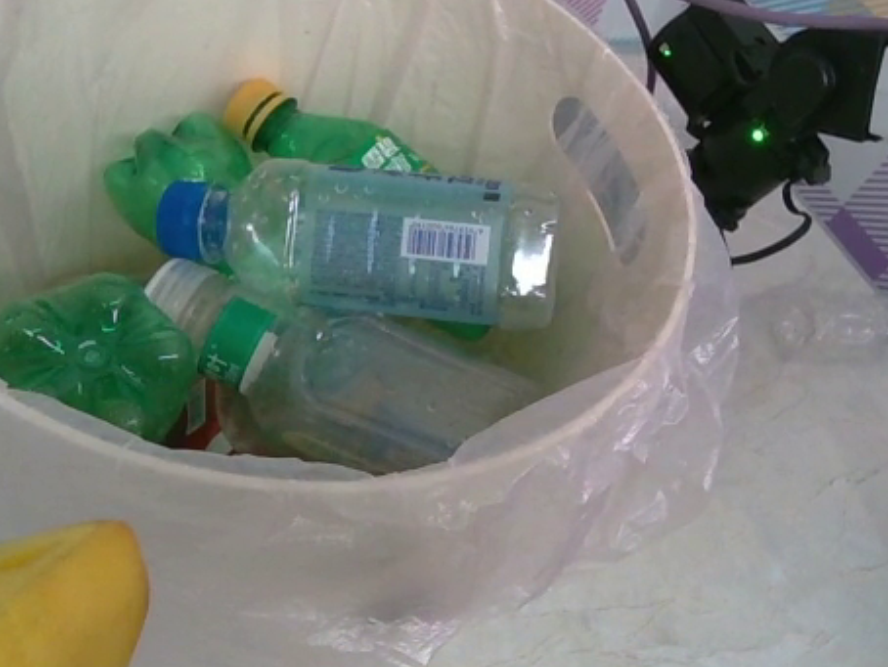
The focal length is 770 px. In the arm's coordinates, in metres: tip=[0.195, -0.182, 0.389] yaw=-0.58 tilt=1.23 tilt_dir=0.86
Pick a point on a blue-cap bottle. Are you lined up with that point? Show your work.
Blue-cap bottle: at (376, 241)
Spot straight below the gripper: below the picture
Gap right in the picture: about -0.014 m
Gap up in the picture: about 0.168 m
Picture right, in the arm's axes = (cos(yaw), sin(yaw)) = (cos(-0.58), sin(-0.58)) = (0.836, -0.548)
Picture up, in the arm's axes = (-sin(yaw), cos(yaw)) = (0.548, 0.836)
Move = gap right * picture right + gap up * picture up = -0.014 * (0.836, -0.548) + 0.168 * (0.548, 0.836) = (0.080, 0.148) m
New position = tip + move = (0.195, -0.182) + (0.080, 0.148) = (0.275, -0.034) m
Distance to move = sqrt(0.080^2 + 0.148^2) = 0.168 m
Lined up (within 0.02 m)? 0.168 >= 0.02, so no
